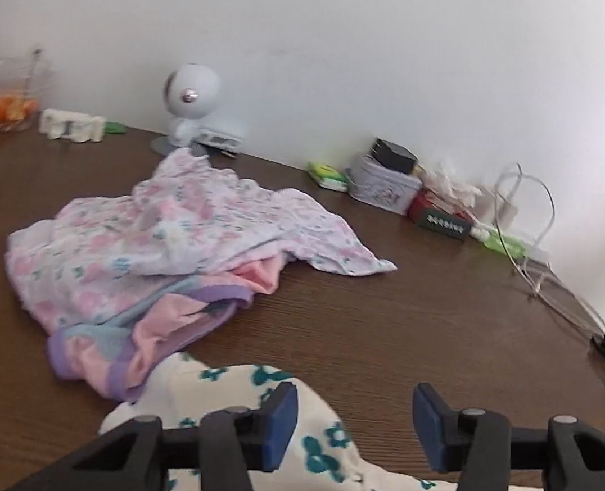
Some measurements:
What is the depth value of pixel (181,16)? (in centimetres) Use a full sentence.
The estimated depth of pixel (181,16) from the camera is 56.6 cm.
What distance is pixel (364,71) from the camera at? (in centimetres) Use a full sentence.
Pixel (364,71) appears at a camera distance of 63.6 cm.
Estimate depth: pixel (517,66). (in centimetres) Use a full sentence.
Seen from the camera, pixel (517,66) lies at a depth of 63.1 cm.
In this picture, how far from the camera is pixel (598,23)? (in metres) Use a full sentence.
Pixel (598,23) appears at a camera distance of 0.577 m.
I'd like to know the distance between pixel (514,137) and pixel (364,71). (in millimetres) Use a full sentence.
The real-world distance between pixel (514,137) and pixel (364,71) is approximately 313 mm.
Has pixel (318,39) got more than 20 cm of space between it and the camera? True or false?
True.
